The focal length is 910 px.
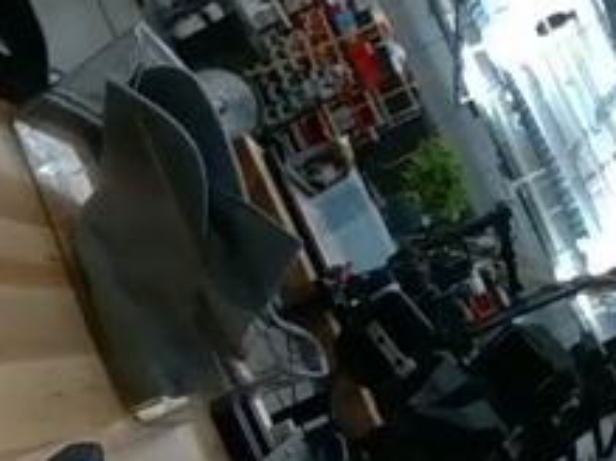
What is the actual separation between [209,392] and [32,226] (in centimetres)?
15.8

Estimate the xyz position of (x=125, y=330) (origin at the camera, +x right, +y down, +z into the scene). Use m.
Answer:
(-0.123, 0.068, 0.609)

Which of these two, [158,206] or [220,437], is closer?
[158,206]

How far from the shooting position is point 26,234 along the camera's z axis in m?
0.57

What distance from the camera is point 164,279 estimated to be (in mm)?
602

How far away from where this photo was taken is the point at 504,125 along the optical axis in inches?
191.12

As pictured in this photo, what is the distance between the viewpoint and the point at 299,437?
2.977ft

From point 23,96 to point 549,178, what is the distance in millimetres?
4421

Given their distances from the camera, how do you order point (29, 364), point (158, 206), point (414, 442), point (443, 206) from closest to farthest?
point (29, 364), point (414, 442), point (158, 206), point (443, 206)

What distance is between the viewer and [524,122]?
191.26 inches

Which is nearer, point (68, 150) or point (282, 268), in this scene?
point (282, 268)

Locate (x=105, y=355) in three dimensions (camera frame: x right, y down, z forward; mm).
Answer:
(-133, 82, 593)

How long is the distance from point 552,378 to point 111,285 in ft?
0.98

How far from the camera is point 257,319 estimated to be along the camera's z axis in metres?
0.60

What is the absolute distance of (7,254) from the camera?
1.734 ft

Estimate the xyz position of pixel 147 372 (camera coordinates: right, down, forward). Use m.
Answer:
(-0.107, 0.095, 0.604)

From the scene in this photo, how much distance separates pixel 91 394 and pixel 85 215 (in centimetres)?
15.9

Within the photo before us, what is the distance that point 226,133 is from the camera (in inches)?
24.08

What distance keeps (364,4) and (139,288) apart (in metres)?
4.50

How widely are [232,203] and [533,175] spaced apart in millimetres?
4414

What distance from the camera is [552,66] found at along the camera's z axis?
15.889 ft

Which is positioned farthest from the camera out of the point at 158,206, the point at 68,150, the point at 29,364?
the point at 68,150

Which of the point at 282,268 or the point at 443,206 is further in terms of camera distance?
the point at 443,206
